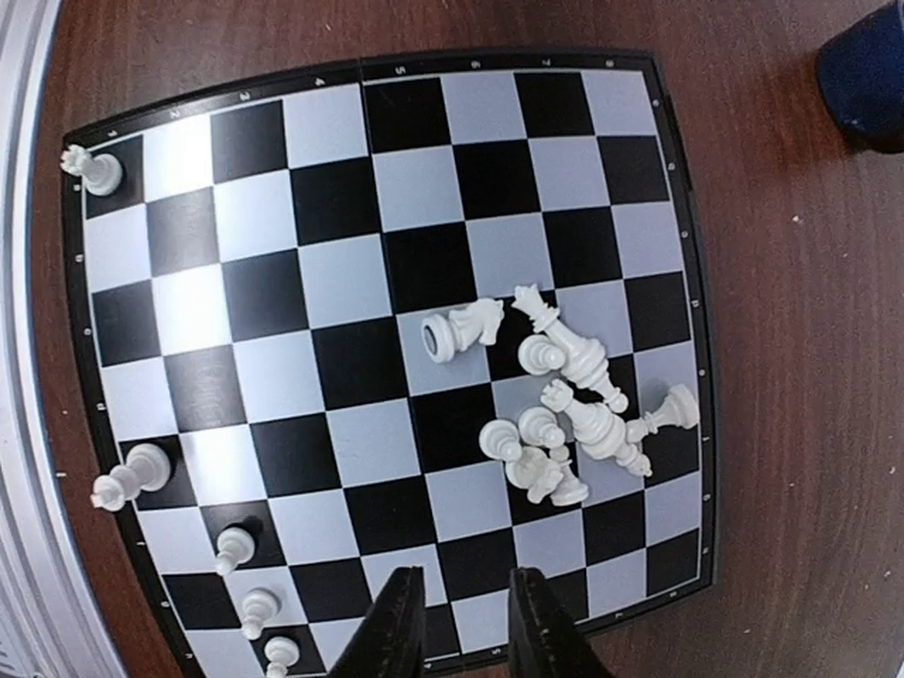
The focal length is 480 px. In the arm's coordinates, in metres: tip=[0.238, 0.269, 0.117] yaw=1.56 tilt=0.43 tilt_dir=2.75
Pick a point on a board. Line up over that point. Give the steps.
Board: at (300, 212)
Spot straight below the gripper: (426, 472)
Gap right in the image ≈ -0.047 m
Gap up in the image ≈ 0.102 m
Image right, in the arm's axes = (cos(yaw), sin(yaw)) = (cos(1.56), sin(1.56)) = (0.011, 1.000)
Image up, in the arm's axes = (-sin(yaw), cos(yaw)) = (-1.000, 0.011)
Move = gap right × image right + gap up × image up = -0.047 × (0.011, 1.000) + 0.102 × (-1.000, 0.011) = (-0.103, -0.046) m
Target = tip + move = (0.238, 0.269) + (-0.103, -0.046) = (0.135, 0.223) m
Distance to move = √((-0.103)² + (-0.046)²) = 0.113 m
Lined up before the move (within 0.02 m)? 0.113 ≥ 0.02, so no
